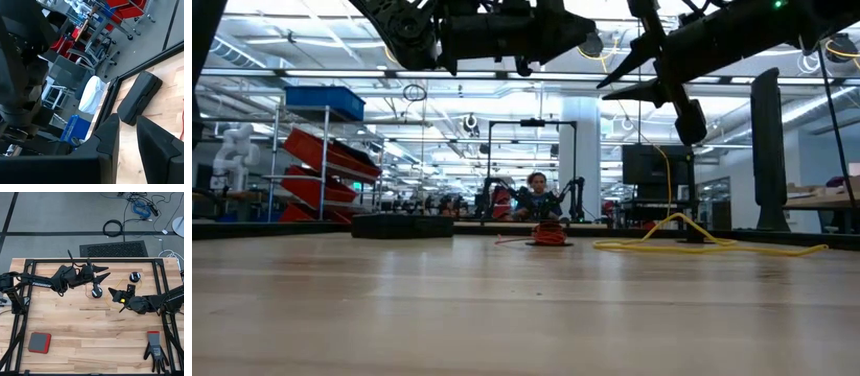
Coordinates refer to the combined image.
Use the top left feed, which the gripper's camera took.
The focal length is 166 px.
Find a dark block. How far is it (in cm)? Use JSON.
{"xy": [139, 97], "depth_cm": 45.7}
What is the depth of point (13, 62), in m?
0.125
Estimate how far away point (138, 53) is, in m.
2.753
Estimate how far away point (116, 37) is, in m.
4.531
